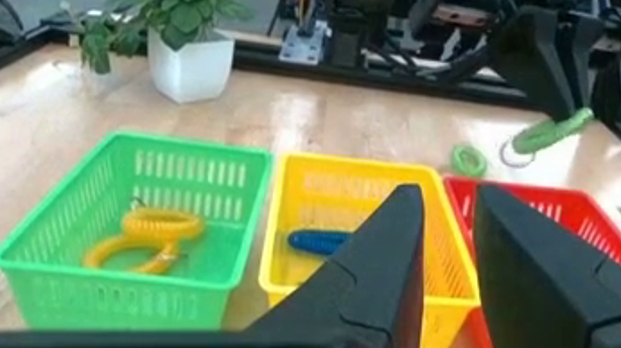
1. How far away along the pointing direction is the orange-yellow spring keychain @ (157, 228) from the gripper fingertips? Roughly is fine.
That'd be 22 cm.
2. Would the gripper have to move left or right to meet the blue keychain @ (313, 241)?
For the blue keychain @ (313, 241), it's left.
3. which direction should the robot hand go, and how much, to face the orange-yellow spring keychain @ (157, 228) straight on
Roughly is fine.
Move the gripper 16 cm left and 14 cm down.
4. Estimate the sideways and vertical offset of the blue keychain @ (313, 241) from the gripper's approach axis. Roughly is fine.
In the end effector's frame, pointing the fingers straight at the blue keychain @ (313, 241) calls for a shift of 6 cm left and 17 cm down.
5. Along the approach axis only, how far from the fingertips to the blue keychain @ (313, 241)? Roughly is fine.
24 cm ahead.
